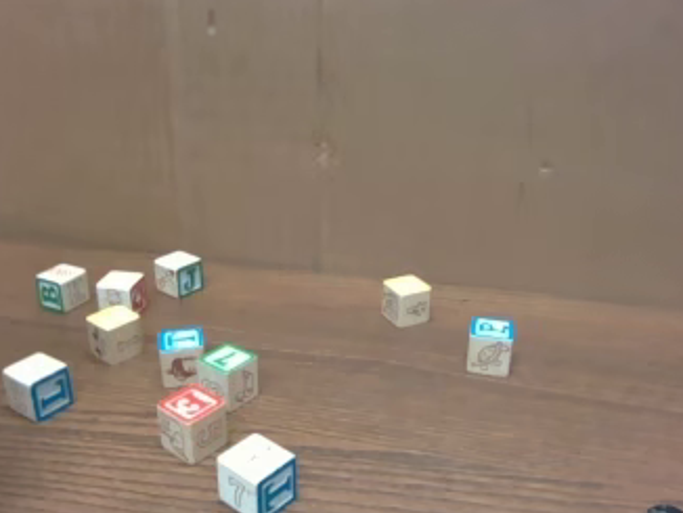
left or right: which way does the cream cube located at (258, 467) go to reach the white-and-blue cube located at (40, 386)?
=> left
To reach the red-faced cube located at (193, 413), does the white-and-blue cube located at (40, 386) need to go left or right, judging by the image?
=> right
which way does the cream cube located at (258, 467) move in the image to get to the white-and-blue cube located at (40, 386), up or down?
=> up
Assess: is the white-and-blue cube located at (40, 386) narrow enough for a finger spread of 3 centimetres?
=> No.
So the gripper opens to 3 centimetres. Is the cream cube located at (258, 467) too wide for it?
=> Yes.
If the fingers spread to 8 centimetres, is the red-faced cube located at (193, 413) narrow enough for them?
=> Yes.
